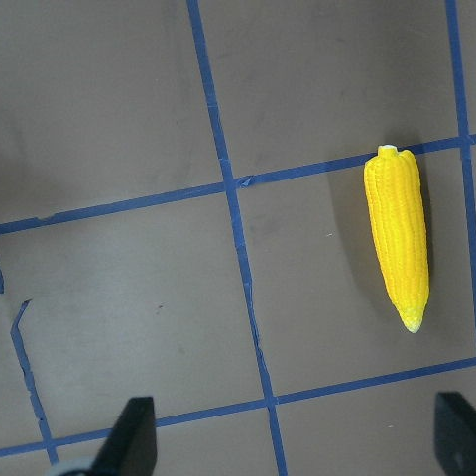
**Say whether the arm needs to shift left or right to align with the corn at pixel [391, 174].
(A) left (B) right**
B

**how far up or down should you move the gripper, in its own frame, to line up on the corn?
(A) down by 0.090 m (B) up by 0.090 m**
B

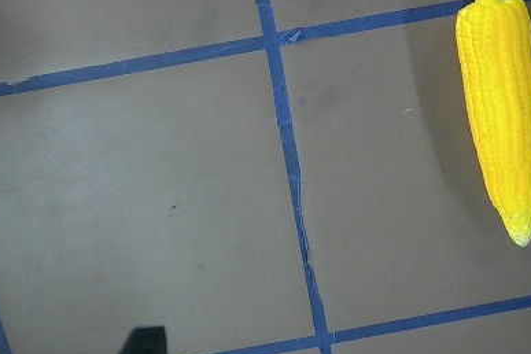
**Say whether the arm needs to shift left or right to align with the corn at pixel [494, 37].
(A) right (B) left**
A

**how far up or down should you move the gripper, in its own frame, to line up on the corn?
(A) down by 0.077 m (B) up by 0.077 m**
B

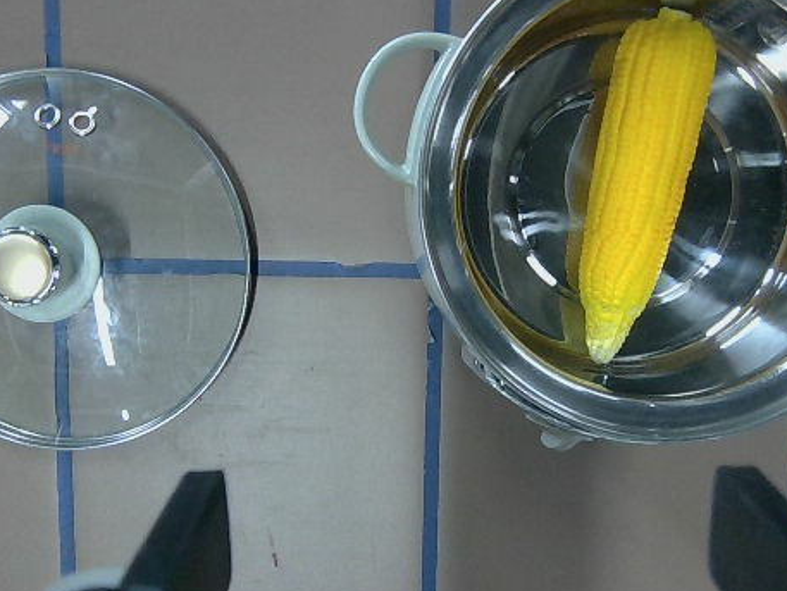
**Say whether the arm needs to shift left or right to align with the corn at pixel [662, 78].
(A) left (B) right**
B

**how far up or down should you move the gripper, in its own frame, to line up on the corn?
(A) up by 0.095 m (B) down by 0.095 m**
A

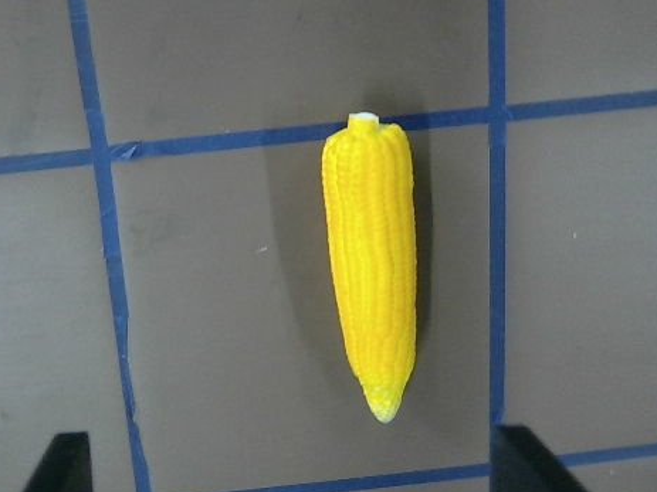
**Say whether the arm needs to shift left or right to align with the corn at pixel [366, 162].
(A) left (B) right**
B

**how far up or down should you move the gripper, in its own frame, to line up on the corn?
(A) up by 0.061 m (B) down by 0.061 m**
A

